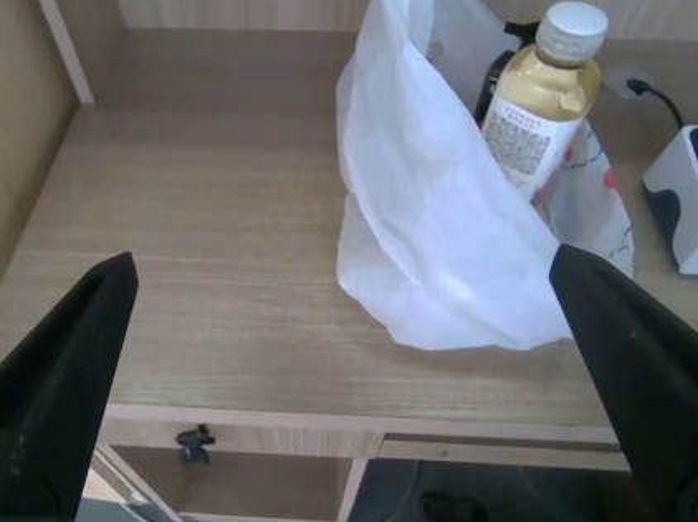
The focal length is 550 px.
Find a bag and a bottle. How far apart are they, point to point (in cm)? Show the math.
Bag: at (447, 242), depth: about 35.6 cm
Bottle: at (546, 91), depth: about 35.2 cm
Gap in the image plane: about 11.7 cm
Depth gap = 35.6 - 35.2 = 0.4 cm
Distance = sqrt(gap in the image plane^2 + depth gap^2) = sqrt(11.7^2 + 0.4^2) = 11.7 cm
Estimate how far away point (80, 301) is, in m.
0.11
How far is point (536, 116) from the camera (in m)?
0.36
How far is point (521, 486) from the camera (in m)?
1.01
